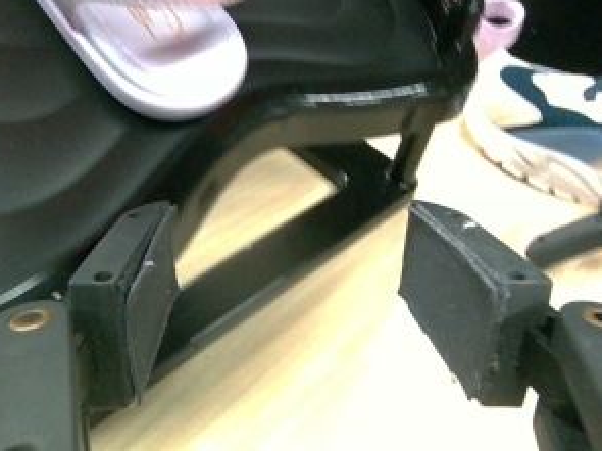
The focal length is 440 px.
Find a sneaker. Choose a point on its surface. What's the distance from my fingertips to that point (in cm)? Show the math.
Where the fingertips would meet: pixel (285, 235), depth ≈ 11.4 cm
Sneaker: pixel (560, 125), depth ≈ 28.1 cm
Ahead = object depth − fingertip depth = 28.1 − 11.4 = 16.7 cm
Right of the fingertips ≈ 19.1 cm
Down from the fingertips ≈ -5.9 cm
Distance = √(ahead² + right² + down²) = √(16.7² + 19.1² + (-5.9)²) = 26.0 cm
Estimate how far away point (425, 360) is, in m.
0.210
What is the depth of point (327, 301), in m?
0.230
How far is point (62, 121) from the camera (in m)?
0.139
